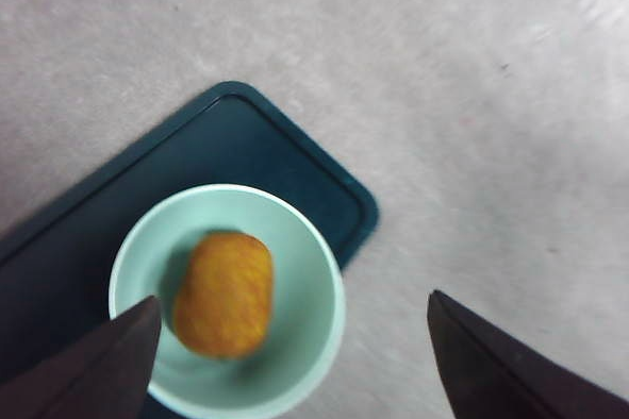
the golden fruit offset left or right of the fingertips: left by 40 millimetres
